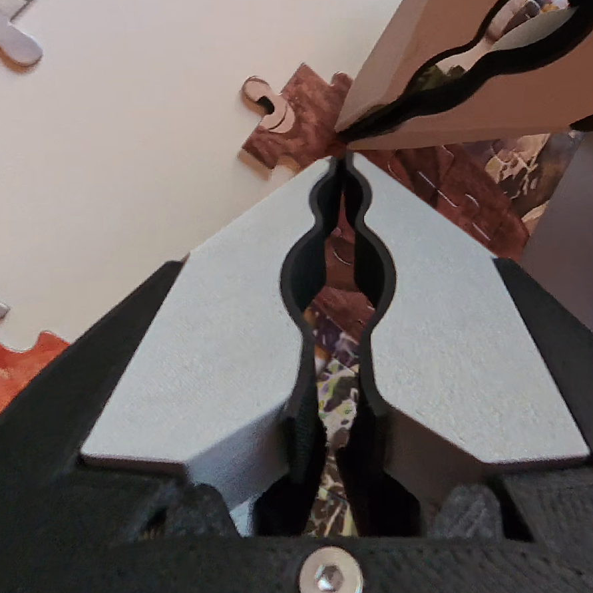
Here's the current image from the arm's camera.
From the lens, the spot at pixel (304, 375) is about 7.8 cm away.
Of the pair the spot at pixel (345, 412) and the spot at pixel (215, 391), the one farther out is the spot at pixel (345, 412).
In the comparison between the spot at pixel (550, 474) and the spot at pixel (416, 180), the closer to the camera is the spot at pixel (550, 474).
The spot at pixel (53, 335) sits 14.3 cm from the camera.
